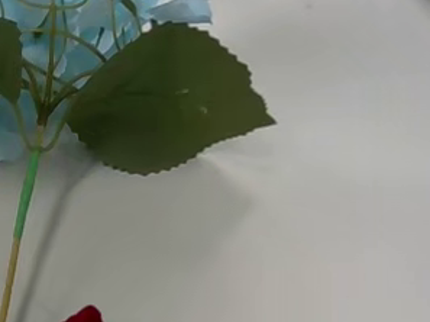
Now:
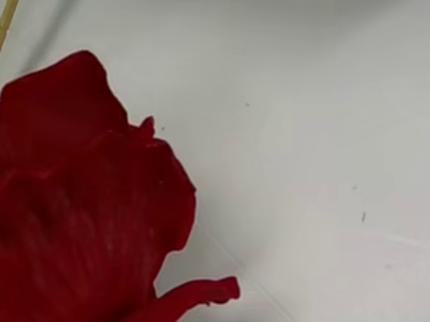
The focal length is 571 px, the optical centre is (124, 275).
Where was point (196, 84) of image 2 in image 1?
[133, 295]
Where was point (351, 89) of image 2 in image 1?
[231, 277]
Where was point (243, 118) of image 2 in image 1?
[169, 310]
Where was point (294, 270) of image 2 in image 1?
out of view
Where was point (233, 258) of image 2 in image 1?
out of view
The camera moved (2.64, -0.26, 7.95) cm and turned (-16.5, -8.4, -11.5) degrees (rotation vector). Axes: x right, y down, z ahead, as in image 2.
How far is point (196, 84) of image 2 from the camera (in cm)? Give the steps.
Match in image 1: (133, 295)
Lens distortion: small
Corrected for the turn = (133, 295) rotated by (16.5, 8.4, 11.5) degrees = (232, 138)
Disparity in y = 138 - 84 = 54 px
Pixels from centre = 138 - 275 = -137 px
Depth = (focal length · move down - pixels from centre · move ahead) / disparity = (571 · (-0.26) - (-137) · 7.95) / 54 = (-148.46 - (-1089.15)) / 54 = 940.69 / 54 = 17.4 cm
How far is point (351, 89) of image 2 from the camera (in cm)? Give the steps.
Match in image 1: (231, 277)
Lens distortion: small
Corrected for the turn = (231, 277) rotated by (16.5, 8.4, 11.5) degrees = (341, 138)
Disparity in y = 138 - 89 = 49 px
Pixels from centre = 138 - 275 = -137 px
Depth = (focal length · move down - pixels from centre · move ahead) / disparity = (571 · (-0.26) - (-137) · 7.95) / 49 = (-148.46 - (-1089.15)) / 49 = 940.69 / 49 = 19.2 cm
